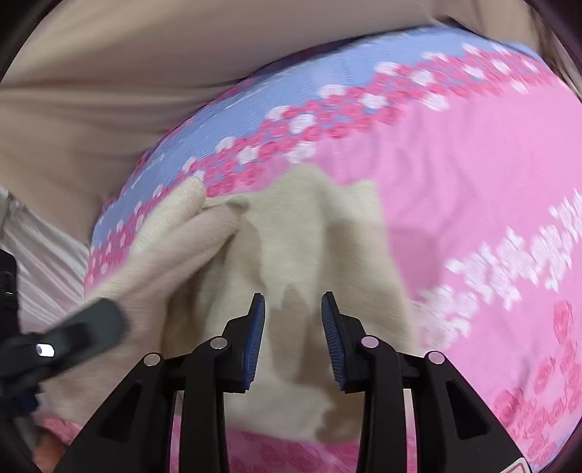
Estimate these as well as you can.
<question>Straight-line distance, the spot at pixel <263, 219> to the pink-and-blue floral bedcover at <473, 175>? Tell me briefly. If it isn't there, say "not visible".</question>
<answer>0.210 meters</answer>
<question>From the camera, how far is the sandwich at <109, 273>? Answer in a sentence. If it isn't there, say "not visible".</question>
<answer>not visible</answer>
